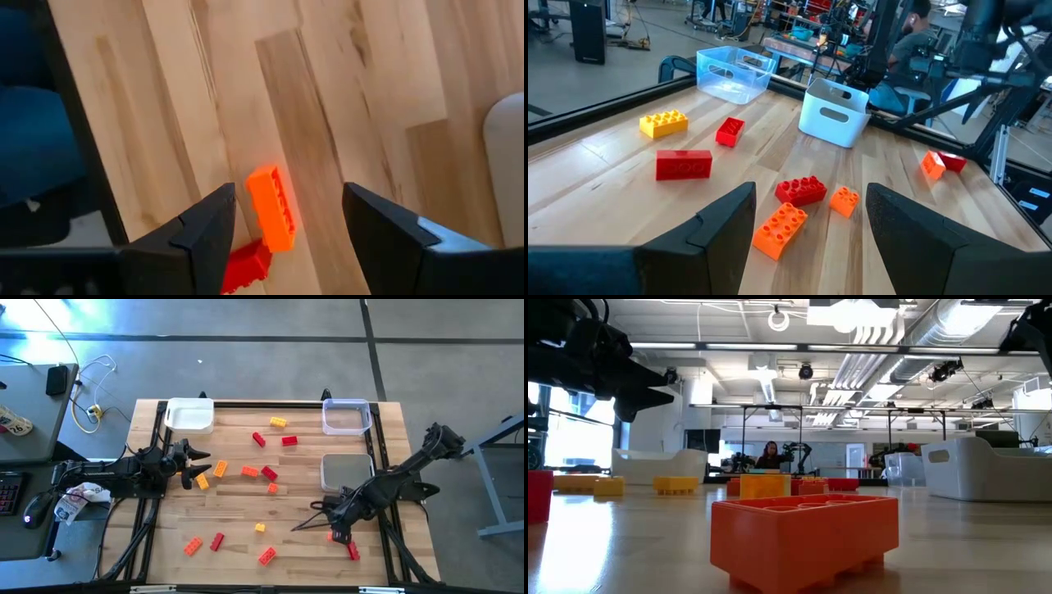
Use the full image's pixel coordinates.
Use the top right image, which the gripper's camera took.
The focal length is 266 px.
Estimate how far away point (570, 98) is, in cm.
197.6
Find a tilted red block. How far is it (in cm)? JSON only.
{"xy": [729, 130], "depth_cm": 42.8}
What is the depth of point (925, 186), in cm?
49.4
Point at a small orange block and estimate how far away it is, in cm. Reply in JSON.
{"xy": [843, 199], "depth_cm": 35.3}
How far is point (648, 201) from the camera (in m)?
0.284
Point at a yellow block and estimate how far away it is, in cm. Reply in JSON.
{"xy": [664, 123], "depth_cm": 39.5}
